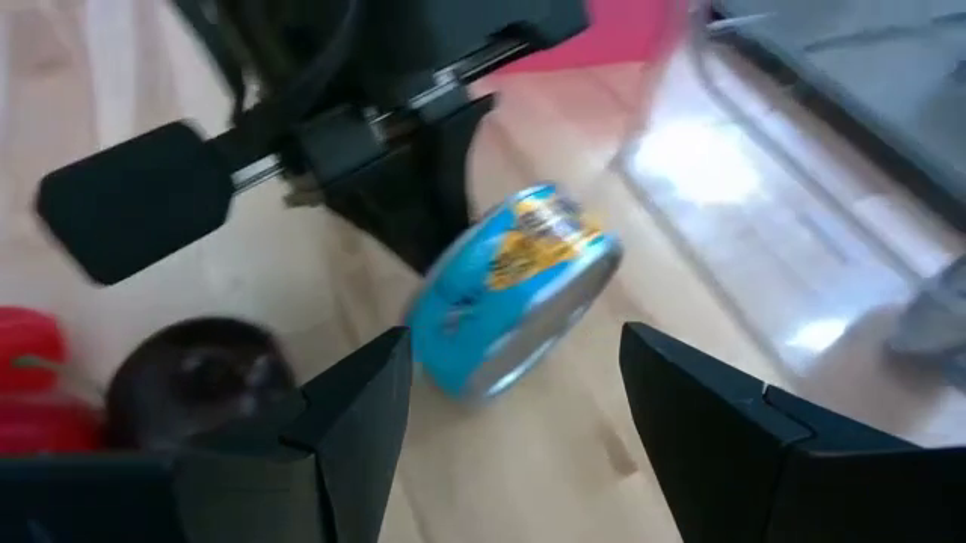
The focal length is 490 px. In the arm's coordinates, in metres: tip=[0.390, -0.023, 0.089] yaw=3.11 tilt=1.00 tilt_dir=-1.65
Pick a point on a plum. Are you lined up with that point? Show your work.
Plum: pixel (204, 376)
Where the gripper would land if lowered vertically: (490, 471)
Error right in the picture: about -0.092 m
Error up in the picture: about 0.012 m
Picture right, in the arm's axes = (cos(yaw), sin(yaw)) = (cos(3.11), sin(3.11)) = (-1.000, 0.032)
Picture up, in the arm's axes = (-sin(yaw), cos(yaw)) = (-0.032, -1.000)
Move = error right * picture right + error up * picture up = -0.092 * (-1.000, 0.032) + 0.012 * (-0.032, -1.000) = (0.092, -0.015) m
New position = tip + move = (0.390, -0.023) + (0.092, -0.015) = (0.482, -0.038) m
Distance to move = sqrt(0.092^2 + (-0.015)^2) = 0.093 m
Lined up (within 0.02 m)? 0.093 >= 0.02, so no
